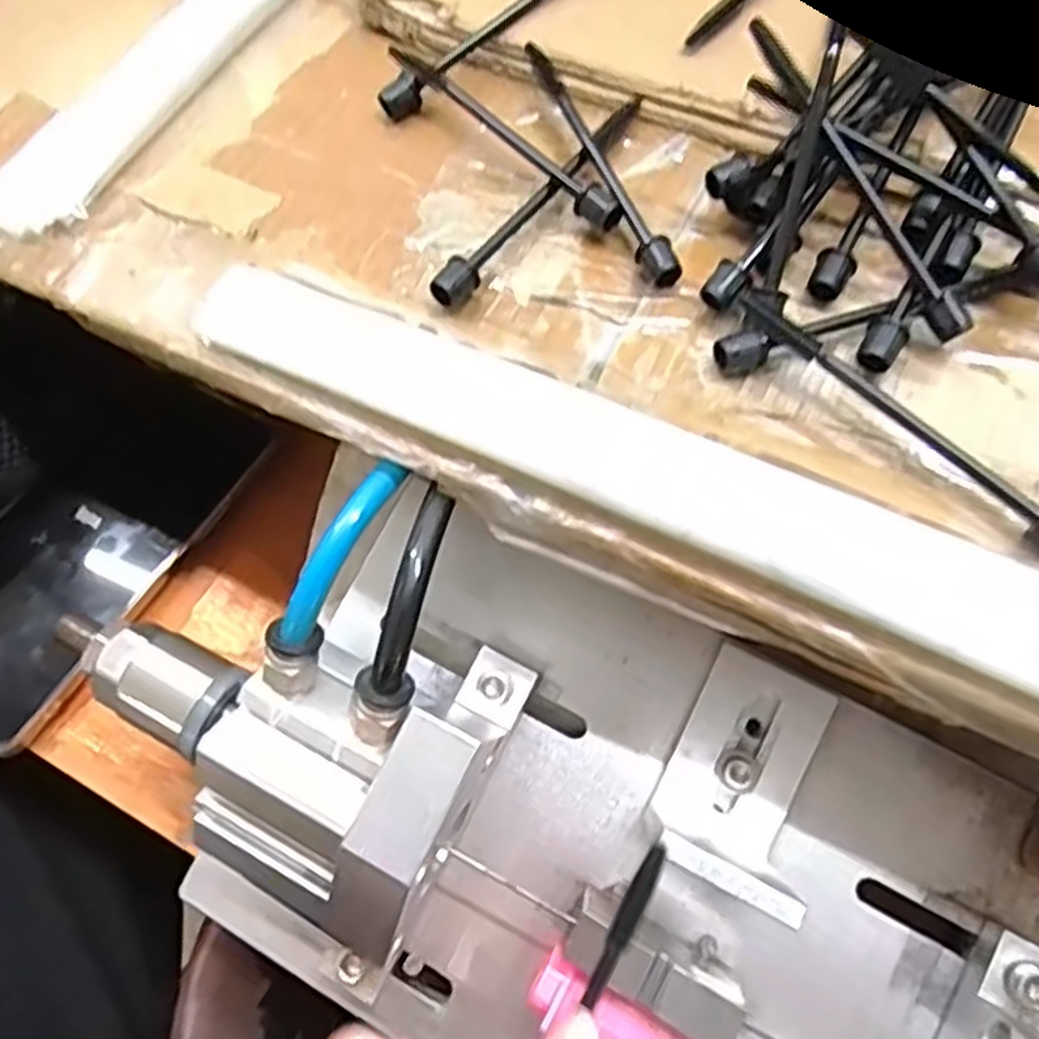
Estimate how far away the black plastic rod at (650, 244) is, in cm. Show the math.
Edge pixels: (536, 46), (667, 287)
True size ~ 8.4 cm
Size in pixels = sqrt((667 - 536)**2 + (287 - 46)**2) = 274 px
Focal length ~ 830 px
Depth = focal length * true size / size in pixels = 830 * 8.4 / 274 = 25.4 cm
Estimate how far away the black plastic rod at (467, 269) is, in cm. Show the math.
Edge pixels: (635, 96), (439, 303)
True size ~ 8.6 cm
Size in pixels = sqrt((635 - 439)**2 + (303 - 96)**2) = 285 px
Depth = focal length * true size / size in pixels = 830 * 8.6 / 285 = 25.0 cm
